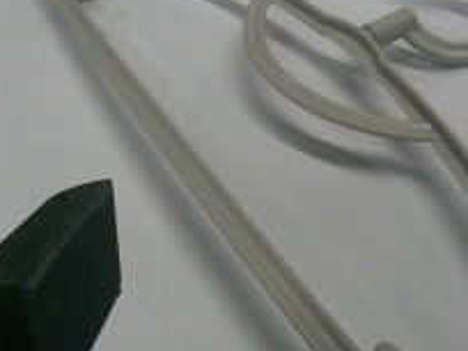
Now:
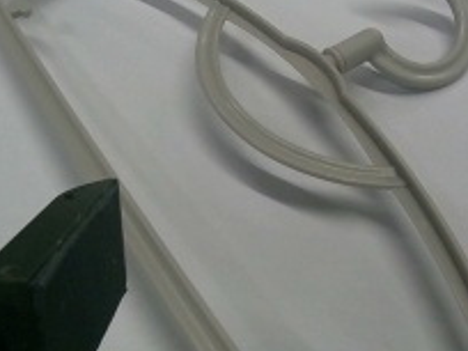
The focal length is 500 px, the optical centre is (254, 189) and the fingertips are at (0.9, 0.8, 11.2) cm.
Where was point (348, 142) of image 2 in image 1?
[386, 106]
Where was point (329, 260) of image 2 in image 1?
[369, 208]
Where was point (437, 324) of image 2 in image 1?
out of view
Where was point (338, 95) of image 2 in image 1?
[376, 63]
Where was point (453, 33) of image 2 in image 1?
out of view
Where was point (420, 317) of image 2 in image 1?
[458, 258]
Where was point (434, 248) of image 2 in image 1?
out of view
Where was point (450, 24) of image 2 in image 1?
out of view
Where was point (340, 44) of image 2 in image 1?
[377, 21]
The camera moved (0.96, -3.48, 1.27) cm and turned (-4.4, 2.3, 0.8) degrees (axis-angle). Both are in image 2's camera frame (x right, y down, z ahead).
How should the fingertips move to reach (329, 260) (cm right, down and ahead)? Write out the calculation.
In image 1: (369, 208)
Lens distortion: small
With the camera's turn undone = (369, 208) rotated by (4.4, -2.3, -0.8) degrees = (348, 168)
Disparity in y = 168 - 260 = -92 px
Pixels from centre = 168 - 189 = -21 px
Depth = (focal length * move down - pixels from centre * move ahead) / disparity = (500 * (-3.48) - (-21) * 1.27) / (-92) = (-1740 - (-26.67)) / (-92) = -1713.33 / (-92) = 18.6 cm
Right of the camera = (x - centre x) * depth / focal length = (329 - 254) * 18.6 / 500 = 2.8 cm
Down from the camera = (y - centre y) * depth / focal length = (260 - 189) * 18.6 / 500 = 2.6 cm
From the fingertips = (right, down, depth) - fingertips = (2.8, 2.6, 18.6) - (0.9, 0.8, 11.2) = (1.9, 1.8, 7.4) cm
Between the fingers? no
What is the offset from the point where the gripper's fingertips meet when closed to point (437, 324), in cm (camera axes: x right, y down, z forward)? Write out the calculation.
In image 1: out of view, so can't triangulate
Depth by eye ≈ 17.7 cm
Right of the camera = (x - centre x) * depth / focal length = (437 - 254) * 17.7 / 500 = 6.5 cm
Down from the camera = (y - centre y) * depth / focal length = (324 - 189) * 17.7 / 500 = 4.8 cm
From the fingertips = (right, down, depth) - fingertips = (6.5, 4.8, 17.7) - (0.9, 0.8, 11.2) = (5.6, 4.0, 6.5) cm
Between the fingers? no
